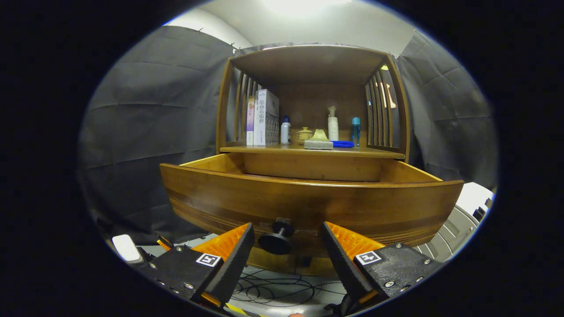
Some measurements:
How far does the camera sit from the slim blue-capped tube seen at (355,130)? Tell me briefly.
0.519 m.
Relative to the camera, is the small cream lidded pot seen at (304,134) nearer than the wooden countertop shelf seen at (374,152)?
no
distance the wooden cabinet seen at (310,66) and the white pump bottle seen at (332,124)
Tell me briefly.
About 0.289 m.
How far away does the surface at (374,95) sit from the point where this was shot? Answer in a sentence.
The surface at (374,95) sits about 0.426 m away.
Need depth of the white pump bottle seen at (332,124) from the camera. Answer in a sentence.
It's roughly 0.545 m from the lens.
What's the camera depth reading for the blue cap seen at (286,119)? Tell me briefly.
Somewhere near 0.545 m.
